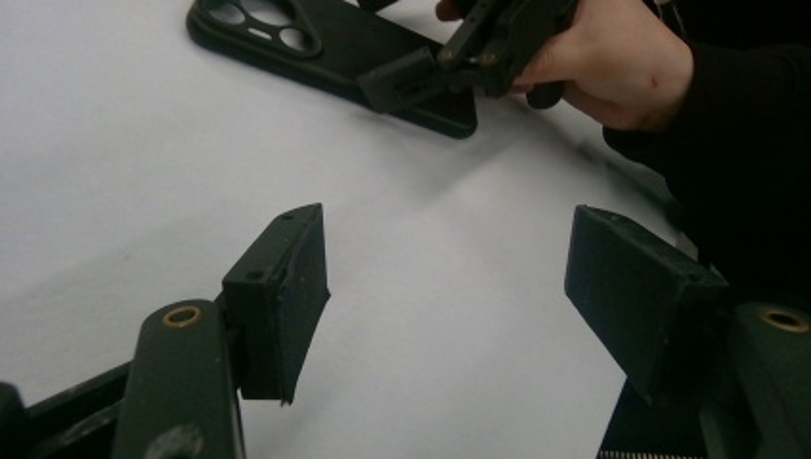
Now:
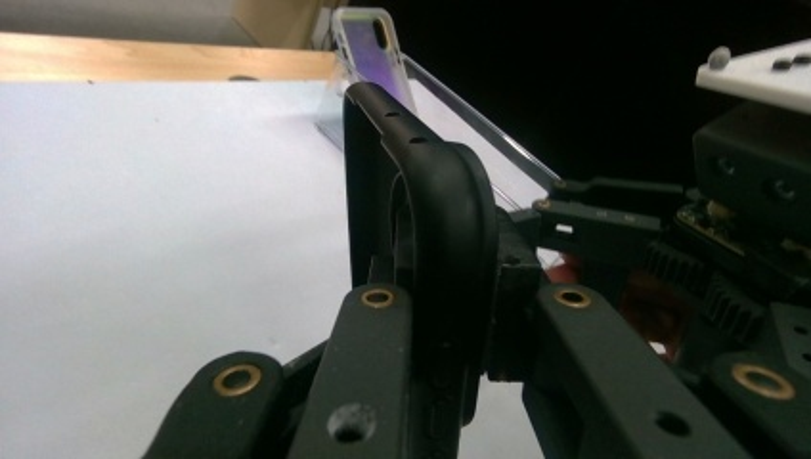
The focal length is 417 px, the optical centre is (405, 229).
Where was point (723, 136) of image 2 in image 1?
moved
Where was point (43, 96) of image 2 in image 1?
out of view
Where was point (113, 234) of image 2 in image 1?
out of view
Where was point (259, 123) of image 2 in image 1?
out of view
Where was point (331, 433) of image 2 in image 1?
on the gripper
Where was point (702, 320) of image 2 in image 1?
moved
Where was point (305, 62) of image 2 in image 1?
out of view
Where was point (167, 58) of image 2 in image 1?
out of view
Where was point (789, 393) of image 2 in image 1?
on the gripper
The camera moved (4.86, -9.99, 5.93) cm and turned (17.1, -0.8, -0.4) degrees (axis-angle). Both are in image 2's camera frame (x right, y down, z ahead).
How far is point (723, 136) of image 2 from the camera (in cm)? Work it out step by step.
Match in image 1: it moved, so can't triangulate
Estimated depth ≈ 13.4 cm
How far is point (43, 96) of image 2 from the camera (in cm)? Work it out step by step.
Match in image 1: out of view, so can't triangulate
Estimated depth ≈ 28.0 cm
